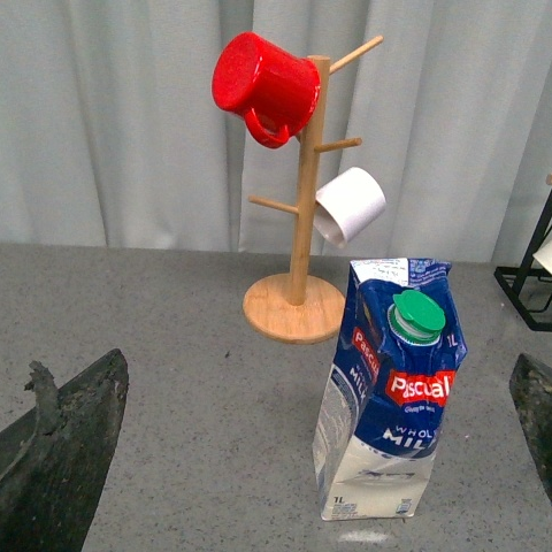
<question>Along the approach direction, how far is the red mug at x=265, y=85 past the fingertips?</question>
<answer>32.3 cm</answer>
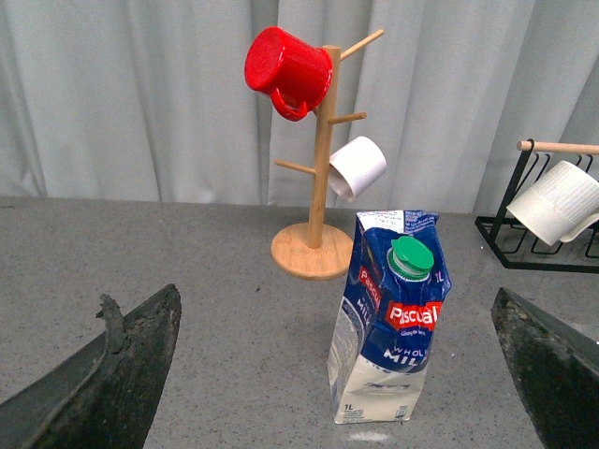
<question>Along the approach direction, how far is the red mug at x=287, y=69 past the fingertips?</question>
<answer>32.2 cm</answer>
